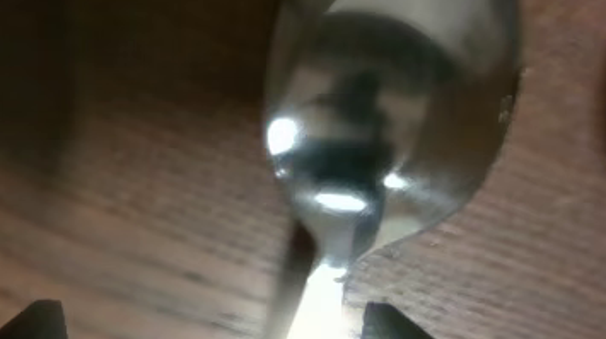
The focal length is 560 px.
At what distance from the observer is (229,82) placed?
0.11 m

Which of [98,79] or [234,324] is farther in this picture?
[234,324]

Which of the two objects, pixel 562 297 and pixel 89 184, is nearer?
pixel 89 184

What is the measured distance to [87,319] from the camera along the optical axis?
0.390ft

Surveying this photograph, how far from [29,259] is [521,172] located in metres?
0.10

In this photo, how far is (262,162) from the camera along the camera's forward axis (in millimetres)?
113

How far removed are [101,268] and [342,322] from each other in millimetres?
53

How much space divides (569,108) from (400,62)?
0.123 ft

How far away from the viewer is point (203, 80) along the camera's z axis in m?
0.11

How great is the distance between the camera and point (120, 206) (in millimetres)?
112

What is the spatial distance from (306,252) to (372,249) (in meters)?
0.01

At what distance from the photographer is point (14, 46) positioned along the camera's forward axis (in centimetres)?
9.9

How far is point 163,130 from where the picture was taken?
108 mm

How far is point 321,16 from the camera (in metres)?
0.10

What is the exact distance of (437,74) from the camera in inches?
4.11

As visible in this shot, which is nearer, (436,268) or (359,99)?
(359,99)

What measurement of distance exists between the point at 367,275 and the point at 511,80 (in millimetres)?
48

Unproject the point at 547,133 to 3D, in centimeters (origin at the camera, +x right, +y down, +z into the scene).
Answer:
(4.7, -0.7, 11.8)

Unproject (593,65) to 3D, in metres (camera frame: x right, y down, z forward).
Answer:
(0.054, -0.020, 0.115)

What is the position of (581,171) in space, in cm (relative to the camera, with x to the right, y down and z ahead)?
(5.4, 0.0, 12.1)

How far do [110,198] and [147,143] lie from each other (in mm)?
14
